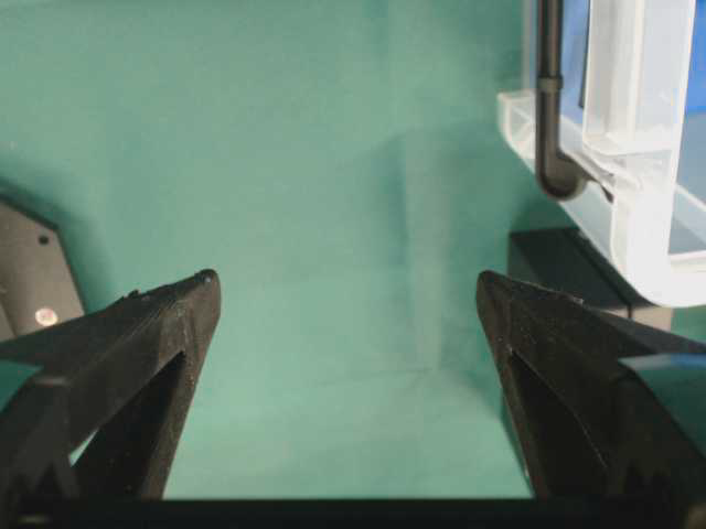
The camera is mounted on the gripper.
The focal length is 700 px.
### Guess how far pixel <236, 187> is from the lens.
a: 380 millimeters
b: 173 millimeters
a: 380 millimeters

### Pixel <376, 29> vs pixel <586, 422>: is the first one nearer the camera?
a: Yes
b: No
b: No

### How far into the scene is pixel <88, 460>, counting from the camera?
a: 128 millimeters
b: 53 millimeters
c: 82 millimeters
a: 128 millimeters

